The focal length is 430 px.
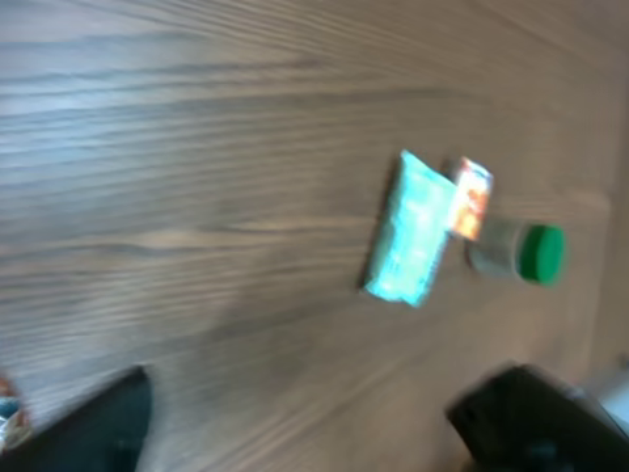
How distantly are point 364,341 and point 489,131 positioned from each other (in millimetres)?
284

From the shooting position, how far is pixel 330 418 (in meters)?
0.39

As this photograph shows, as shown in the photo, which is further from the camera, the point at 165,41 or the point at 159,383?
the point at 159,383

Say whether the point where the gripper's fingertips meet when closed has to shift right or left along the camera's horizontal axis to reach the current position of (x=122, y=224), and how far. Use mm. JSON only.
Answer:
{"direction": "left", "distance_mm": 113}

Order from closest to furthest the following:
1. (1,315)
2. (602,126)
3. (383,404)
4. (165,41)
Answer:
(1,315)
(165,41)
(383,404)
(602,126)

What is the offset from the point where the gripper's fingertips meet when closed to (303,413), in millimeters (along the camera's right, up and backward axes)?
(-11, -119, -271)

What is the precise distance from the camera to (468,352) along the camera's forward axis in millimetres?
536

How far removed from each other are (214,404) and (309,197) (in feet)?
0.55

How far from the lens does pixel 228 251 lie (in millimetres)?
297

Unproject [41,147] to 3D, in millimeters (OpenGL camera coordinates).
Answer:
(-139, 45, -219)

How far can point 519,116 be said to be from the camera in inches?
20.81

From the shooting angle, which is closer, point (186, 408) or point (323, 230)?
point (186, 408)

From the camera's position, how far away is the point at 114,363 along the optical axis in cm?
25.9

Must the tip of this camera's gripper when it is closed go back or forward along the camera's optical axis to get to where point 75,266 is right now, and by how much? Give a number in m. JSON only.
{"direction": "forward", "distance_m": 0.142}

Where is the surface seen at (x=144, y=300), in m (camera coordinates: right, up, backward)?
(-0.105, -0.040, -0.264)

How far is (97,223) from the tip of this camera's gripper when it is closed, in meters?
0.20

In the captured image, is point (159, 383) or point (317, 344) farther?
point (317, 344)

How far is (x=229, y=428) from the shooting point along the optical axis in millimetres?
320

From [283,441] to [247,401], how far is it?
0.06 meters

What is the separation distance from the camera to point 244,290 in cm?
30.9

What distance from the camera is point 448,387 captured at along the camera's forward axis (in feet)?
1.70

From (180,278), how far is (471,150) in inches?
13.64

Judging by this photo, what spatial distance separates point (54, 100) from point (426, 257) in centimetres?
31.8

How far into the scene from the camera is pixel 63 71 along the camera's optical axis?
0.720 ft

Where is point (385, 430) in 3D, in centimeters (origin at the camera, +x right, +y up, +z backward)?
(7.6, -20.6, -44.7)

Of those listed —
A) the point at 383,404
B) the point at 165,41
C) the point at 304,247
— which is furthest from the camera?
the point at 383,404

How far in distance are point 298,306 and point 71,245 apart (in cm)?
17.0
